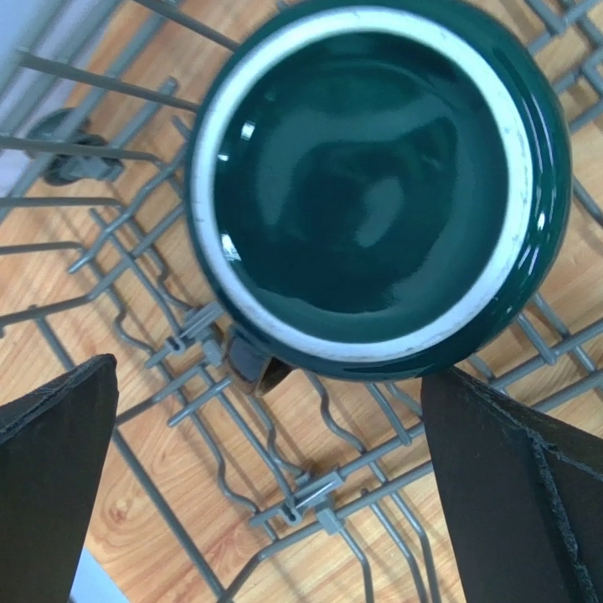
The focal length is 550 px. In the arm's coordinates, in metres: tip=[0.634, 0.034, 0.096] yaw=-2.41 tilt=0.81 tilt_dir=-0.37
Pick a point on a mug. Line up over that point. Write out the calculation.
Mug: at (377, 189)
Where the gripper would land: (350, 326)
Error right in the image ≈ 0.032 m
Error up in the image ≈ 0.049 m
Image right, in the arm's axes = (cos(yaw), sin(yaw)) = (cos(-2.41), sin(-2.41)) = (-0.744, -0.668)
Image up, in the arm's axes = (-sin(yaw), cos(yaw)) = (0.668, -0.744)
Move = error right × image right + error up × image up = 0.032 × (-0.744, -0.668) + 0.049 × (0.668, -0.744) = (0.009, -0.058) m
New position = tip + move = (0.634, 0.034) + (0.009, -0.058) = (0.643, -0.024) m
Length of the move = √(0.009² + (-0.058)²) = 0.059 m
Lined up before moving (within 0.02 m)? 0.059 ≥ 0.02, so no
